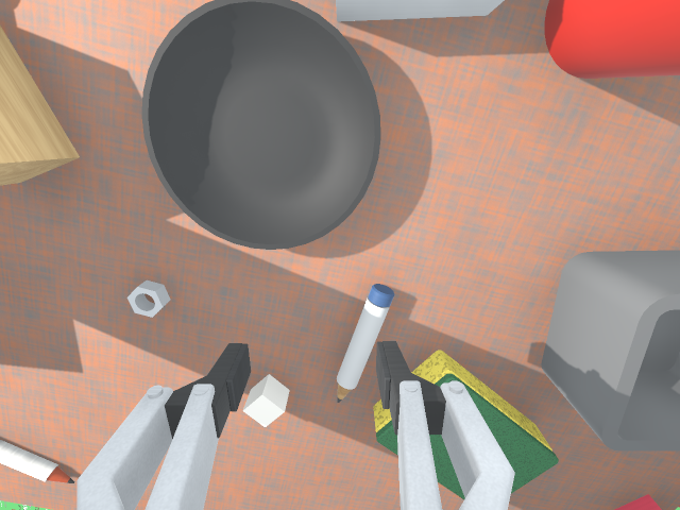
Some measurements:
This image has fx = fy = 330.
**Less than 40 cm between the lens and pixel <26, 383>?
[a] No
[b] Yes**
b

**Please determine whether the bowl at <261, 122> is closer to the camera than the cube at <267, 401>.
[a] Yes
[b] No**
a

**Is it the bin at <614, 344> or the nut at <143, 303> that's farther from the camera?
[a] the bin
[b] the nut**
b

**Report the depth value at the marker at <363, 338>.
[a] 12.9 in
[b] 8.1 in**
b

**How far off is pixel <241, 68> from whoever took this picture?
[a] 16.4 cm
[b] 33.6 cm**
a

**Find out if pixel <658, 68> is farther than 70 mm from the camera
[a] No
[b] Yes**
b

